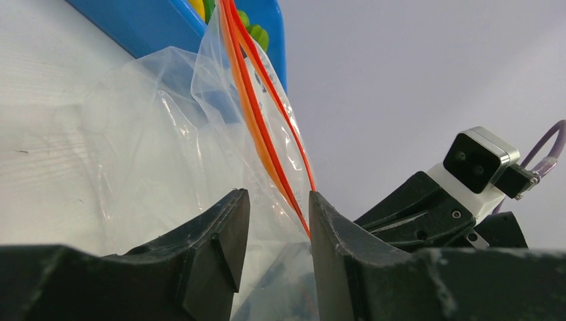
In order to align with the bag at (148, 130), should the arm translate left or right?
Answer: left
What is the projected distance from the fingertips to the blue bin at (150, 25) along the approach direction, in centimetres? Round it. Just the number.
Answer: 23
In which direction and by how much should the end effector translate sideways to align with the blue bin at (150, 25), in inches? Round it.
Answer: 6 left
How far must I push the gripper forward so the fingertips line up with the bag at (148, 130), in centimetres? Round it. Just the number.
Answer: 18
